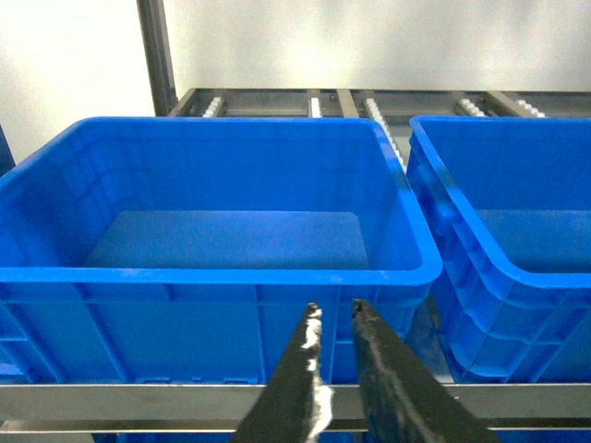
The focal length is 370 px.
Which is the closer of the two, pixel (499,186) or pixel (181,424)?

pixel (181,424)

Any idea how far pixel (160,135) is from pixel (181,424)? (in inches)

15

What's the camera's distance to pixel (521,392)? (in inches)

15

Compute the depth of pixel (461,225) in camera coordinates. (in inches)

14

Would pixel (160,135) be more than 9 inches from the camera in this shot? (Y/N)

Y

